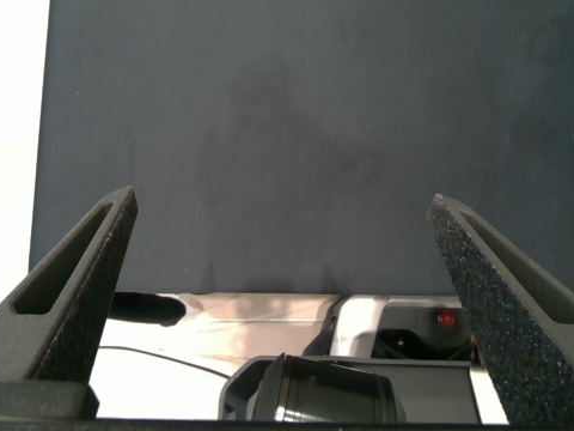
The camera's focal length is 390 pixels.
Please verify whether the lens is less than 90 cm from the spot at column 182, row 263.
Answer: Yes
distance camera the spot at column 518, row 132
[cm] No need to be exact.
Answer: 38 cm
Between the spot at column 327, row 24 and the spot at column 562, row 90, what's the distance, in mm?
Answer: 227 mm
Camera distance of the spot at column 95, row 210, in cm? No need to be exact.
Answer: 10 cm
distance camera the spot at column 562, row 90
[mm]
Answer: 382 mm
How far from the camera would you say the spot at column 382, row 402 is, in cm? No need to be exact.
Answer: 21 cm
